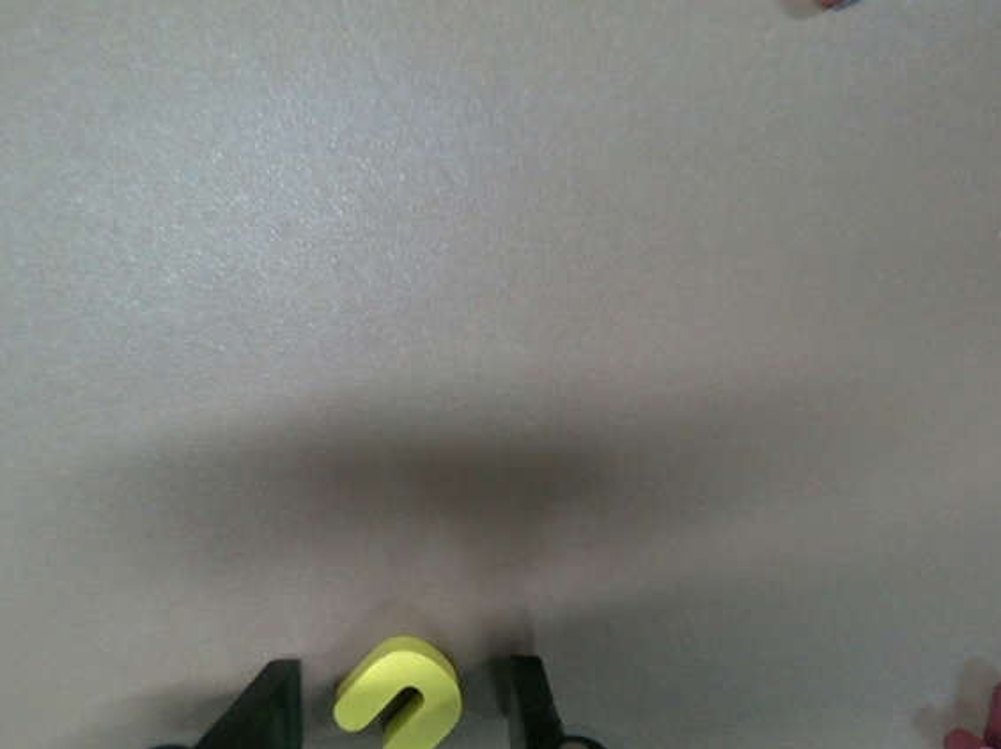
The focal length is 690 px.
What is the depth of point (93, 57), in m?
0.131
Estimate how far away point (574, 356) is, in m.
0.148
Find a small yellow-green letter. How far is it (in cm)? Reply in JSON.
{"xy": [399, 700], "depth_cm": 15.5}
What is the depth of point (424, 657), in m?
0.147
